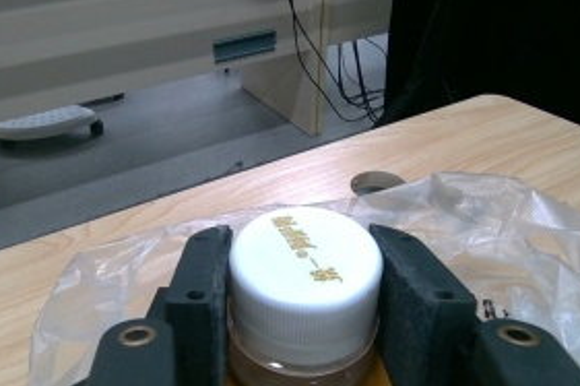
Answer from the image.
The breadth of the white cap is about 3 centimeters.
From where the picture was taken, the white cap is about 9 centimeters away.
